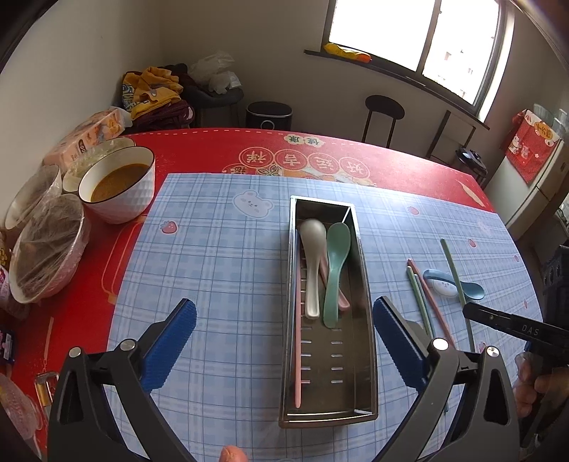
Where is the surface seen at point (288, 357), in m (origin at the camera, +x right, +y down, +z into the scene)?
(0.006, 0.115, 0.186)

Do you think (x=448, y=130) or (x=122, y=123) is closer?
(x=122, y=123)

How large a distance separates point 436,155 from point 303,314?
5.610 ft

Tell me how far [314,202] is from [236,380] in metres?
0.250

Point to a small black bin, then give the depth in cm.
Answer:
[269,116], 91.5 cm

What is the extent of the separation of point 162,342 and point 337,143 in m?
0.568

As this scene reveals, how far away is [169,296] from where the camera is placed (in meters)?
0.235

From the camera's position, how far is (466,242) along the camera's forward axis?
1.188 ft

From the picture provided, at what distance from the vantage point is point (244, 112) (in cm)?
108.5

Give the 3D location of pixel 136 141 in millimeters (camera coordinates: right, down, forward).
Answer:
(-389, -253, 446)

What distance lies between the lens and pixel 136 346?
0.203 feet

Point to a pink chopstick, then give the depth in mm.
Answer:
[297, 341], 221 mm

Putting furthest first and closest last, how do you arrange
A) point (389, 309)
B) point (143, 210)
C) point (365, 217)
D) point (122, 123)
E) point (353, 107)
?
point (353, 107)
point (122, 123)
point (365, 217)
point (143, 210)
point (389, 309)

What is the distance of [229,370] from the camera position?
195 millimetres

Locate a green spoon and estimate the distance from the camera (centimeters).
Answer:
(334, 269), 26.8 centimeters

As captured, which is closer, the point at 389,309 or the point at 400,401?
the point at 389,309

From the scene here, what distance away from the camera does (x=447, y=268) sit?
0.311 metres

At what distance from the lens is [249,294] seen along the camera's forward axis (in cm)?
25.3

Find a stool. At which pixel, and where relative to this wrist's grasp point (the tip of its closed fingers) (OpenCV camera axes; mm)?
(385, 105), offset (580, -775, 843)

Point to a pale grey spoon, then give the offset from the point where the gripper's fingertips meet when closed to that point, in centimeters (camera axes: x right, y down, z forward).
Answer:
(313, 256), offset (4.0, -0.9, 14.8)

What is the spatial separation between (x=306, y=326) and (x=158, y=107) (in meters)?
0.740

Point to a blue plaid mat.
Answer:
(221,269)

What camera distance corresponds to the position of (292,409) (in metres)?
0.174
